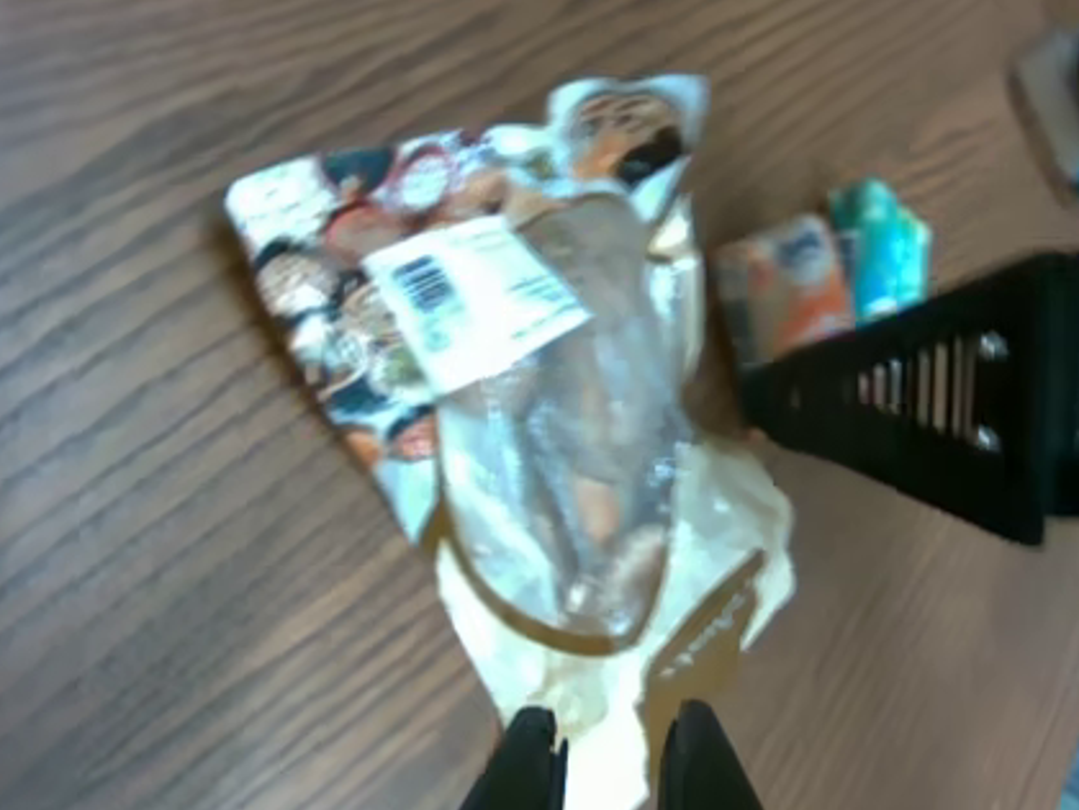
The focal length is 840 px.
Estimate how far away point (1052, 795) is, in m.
0.527
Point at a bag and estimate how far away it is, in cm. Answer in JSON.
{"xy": [556, 433], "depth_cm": 23.3}
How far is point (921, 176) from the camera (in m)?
0.443
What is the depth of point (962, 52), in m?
0.487
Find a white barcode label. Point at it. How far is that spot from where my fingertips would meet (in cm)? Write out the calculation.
Where the fingertips would meet: at (563, 753), depth: about 9.5 cm
White barcode label: at (479, 286), depth: about 21.5 cm
Forward = object depth - fingertip depth = 21.5 - 9.5 = 12.0 cm
Right of the fingertips: about -2.3 cm
Down from the fingertips: about -7.8 cm
Distance = sqrt(forward^2 + right^2 + down^2) = sqrt(12.0^2 + (-2.3)^2 + (-7.8)^2) = 14.5 cm
